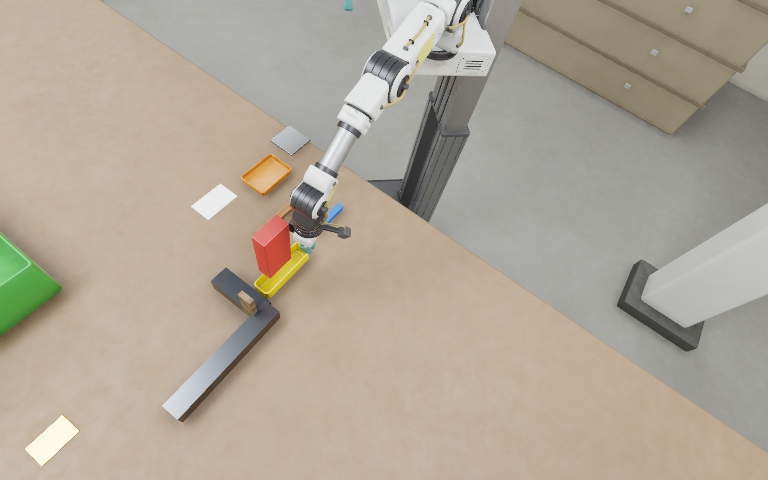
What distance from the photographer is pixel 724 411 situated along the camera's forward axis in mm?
2107

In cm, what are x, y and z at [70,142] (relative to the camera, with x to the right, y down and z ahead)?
(-100.6, -31.3, 134.1)

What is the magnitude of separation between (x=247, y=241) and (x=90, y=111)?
743 mm

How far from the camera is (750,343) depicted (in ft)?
7.656

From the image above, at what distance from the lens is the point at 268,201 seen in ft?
4.415

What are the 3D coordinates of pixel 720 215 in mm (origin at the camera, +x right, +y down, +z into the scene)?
(2256, -164, 2803)

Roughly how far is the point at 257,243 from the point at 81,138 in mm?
891

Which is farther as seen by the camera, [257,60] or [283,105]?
[257,60]

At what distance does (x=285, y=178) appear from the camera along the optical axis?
140.1 centimetres

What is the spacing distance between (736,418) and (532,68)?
8.594 ft

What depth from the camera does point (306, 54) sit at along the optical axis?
116.85 inches

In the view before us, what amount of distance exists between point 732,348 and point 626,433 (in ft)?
5.570

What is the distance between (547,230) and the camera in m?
2.511

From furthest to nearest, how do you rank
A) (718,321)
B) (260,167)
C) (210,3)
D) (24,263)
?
1. (210,3)
2. (718,321)
3. (260,167)
4. (24,263)

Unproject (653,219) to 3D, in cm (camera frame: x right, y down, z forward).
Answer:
(173.4, -13.2, 269.0)

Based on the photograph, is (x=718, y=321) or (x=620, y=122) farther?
(x=620, y=122)

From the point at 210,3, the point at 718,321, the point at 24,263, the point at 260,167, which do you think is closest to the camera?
the point at 24,263

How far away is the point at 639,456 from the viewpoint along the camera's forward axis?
44.30 inches

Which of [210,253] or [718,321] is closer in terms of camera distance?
[210,253]

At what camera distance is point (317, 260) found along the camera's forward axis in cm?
126.8

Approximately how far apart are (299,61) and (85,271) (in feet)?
7.325

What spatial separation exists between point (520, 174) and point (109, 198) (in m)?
2.260

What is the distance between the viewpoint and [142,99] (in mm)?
1475
